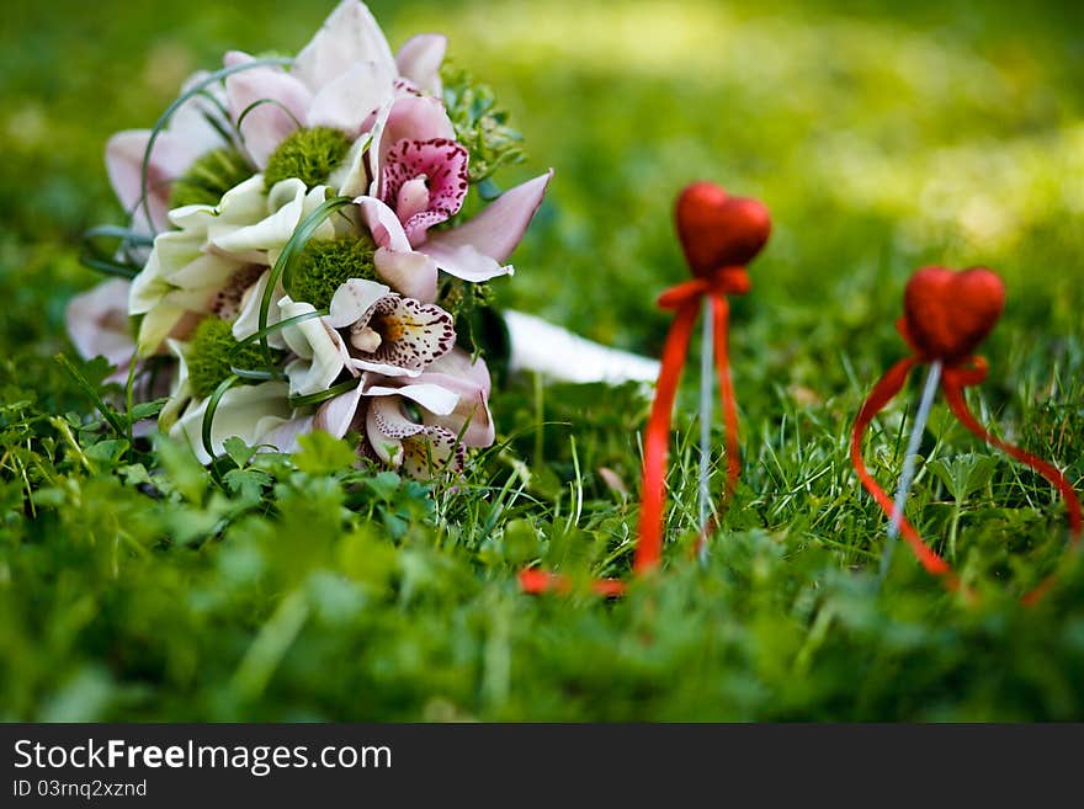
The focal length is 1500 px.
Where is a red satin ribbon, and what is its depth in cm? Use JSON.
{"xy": [663, 413], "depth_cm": 52.7}
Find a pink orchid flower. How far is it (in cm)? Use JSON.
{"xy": [408, 418], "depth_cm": 59.0}
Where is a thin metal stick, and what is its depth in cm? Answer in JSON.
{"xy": [706, 416], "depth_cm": 53.3}
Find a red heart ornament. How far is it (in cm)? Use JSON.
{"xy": [951, 310], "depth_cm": 51.9}
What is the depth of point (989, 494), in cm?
59.2
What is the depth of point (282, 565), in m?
0.48
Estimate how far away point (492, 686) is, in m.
0.47
